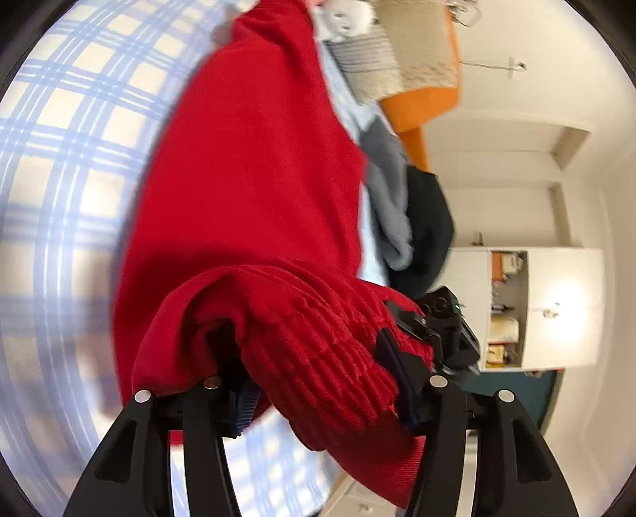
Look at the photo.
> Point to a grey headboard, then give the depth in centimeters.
not in view
> which is deeper the spot at pixel x=409, y=121 or the spot at pixel x=359, y=131
spot at pixel x=409, y=121
> I need to know which of the spot at pixel x=431, y=113 and the spot at pixel x=403, y=363 is farther from the camera.
spot at pixel x=431, y=113
> Give a pixel on a grey garment, and its distance along the optical axis in centimeters.
x=390, y=207, 52.6 centimeters
> Where in the image can you see the orange headboard?
x=421, y=107
